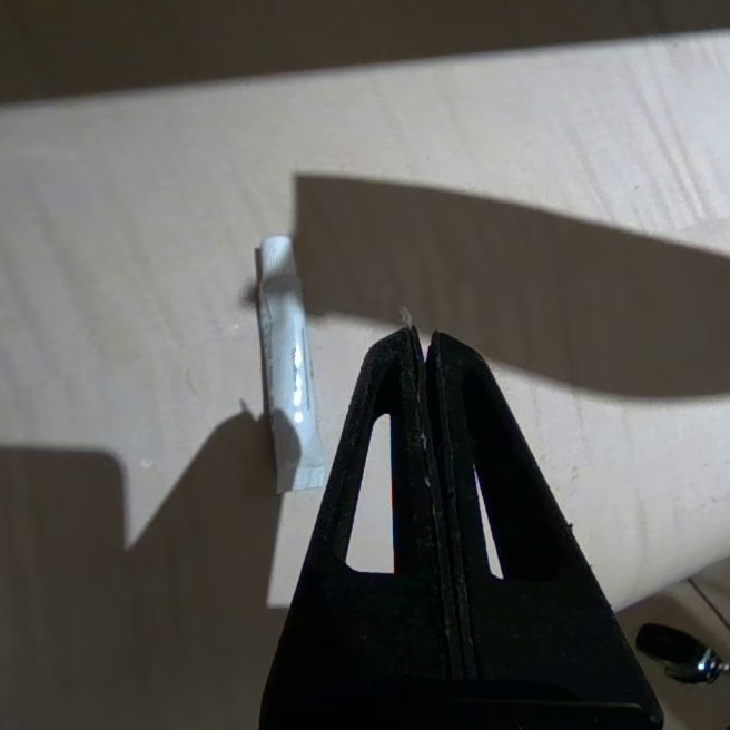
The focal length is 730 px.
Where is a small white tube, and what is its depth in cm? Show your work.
Position in the image: (282, 294)
Edge pixels: (275, 237), (302, 489)
Apparent size = √((302 − 275)² + (489 − 237)²) = 253 px
Real size ≈ 7.4 cm
Distance = focal length × real size / apparent size = 730 × 7.4 / 253 = 21.4 cm
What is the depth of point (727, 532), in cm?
26.9
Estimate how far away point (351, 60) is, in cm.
24.0
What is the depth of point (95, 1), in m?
0.213
